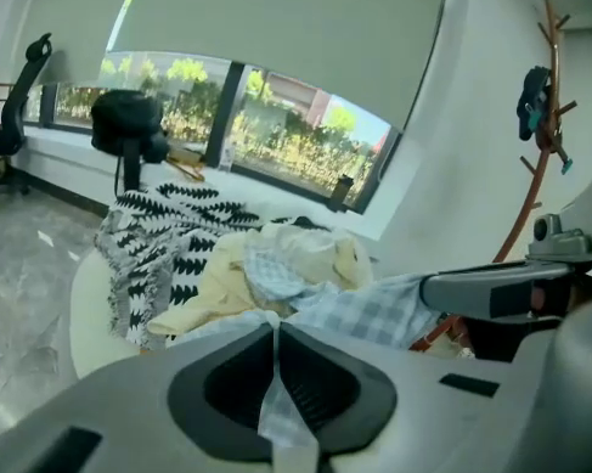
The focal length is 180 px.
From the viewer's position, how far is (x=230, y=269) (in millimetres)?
327

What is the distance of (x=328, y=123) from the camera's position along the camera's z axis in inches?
35.78

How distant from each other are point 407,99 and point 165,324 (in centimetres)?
128.6

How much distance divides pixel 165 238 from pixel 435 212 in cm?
113.3

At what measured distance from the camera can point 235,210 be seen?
51.0 cm

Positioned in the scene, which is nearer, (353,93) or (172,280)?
(172,280)

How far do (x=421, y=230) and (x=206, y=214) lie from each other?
0.99 m

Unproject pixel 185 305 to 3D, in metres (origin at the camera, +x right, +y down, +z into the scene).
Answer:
(-0.181, 0.118, 0.263)

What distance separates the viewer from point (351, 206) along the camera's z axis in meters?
1.13

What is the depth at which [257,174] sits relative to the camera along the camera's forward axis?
0.95 meters

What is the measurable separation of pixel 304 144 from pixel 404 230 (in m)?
0.68

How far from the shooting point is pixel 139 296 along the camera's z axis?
0.28 meters

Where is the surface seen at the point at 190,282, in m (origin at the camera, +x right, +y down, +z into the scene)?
(-0.212, 0.096, 0.330)

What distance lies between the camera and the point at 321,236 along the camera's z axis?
19.00 inches

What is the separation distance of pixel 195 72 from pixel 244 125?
41.2 cm

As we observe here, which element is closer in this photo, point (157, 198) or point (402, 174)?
point (157, 198)

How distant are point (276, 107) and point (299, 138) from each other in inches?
7.96

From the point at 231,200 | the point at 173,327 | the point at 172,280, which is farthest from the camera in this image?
the point at 231,200

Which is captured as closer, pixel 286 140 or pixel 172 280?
pixel 172 280

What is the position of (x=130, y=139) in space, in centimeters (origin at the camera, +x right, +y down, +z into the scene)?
(-68.4, -42.1, 54.0)

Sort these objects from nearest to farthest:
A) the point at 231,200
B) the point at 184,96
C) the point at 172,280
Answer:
the point at 172,280 → the point at 231,200 → the point at 184,96

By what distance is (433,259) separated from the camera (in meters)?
0.99

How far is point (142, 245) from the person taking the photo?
354 millimetres
